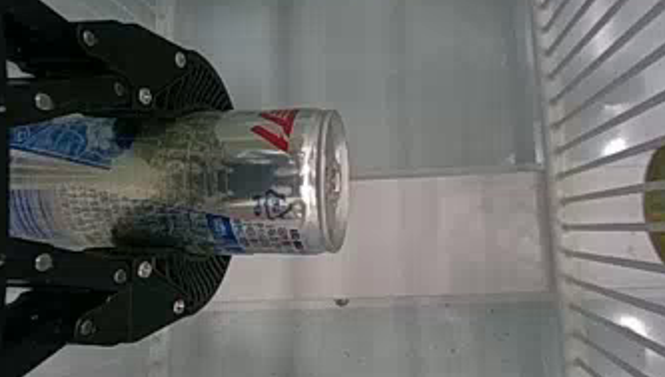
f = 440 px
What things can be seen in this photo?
A silver can with blue and red markings, black gripper fingers, a white wire rack, pale panels and part of a yellowish round object are in view.
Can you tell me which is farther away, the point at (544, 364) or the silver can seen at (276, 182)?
point at (544, 364)
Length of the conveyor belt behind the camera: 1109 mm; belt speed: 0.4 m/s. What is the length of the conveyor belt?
1109 mm
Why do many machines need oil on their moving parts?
Oil reduces friction, so the parts move smoothly and wear out more slowly.
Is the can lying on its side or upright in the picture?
On its side
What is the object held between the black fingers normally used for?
It is normally used to hold a drink.
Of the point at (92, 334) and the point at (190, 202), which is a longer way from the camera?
point at (190, 202)
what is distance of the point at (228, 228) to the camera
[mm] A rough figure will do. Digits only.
144
